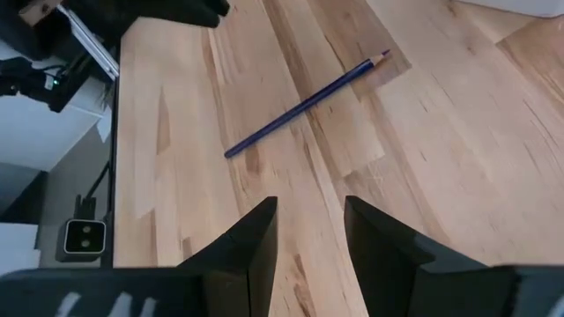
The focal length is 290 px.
From this vantage point, how far off is the spot at (101, 203)? Answer: 40.7 cm
Now find how far the spot at (454, 110) is from the spot at (9, 111). Answer: 360.5 cm
What distance is the spot at (29, 223) from the camera at? Answer: 324.6 cm
Compute the depth difference, the spot at (10, 83) minus the spot at (454, 110). Answer: 43.0 cm
Please determine how far apart the spot at (290, 84) and the spot at (29, 223) are. Answer: 427.0 cm
how far away is the spot at (9, 111) from the camera in this shot Answer: 259.4 cm
depth check: the spot at (5, 256) vs the spot at (290, 84), which is farther Answer: The spot at (5, 256)
So how far is the spot at (10, 83) from the spot at (101, 203)? Answer: 44.8 cm
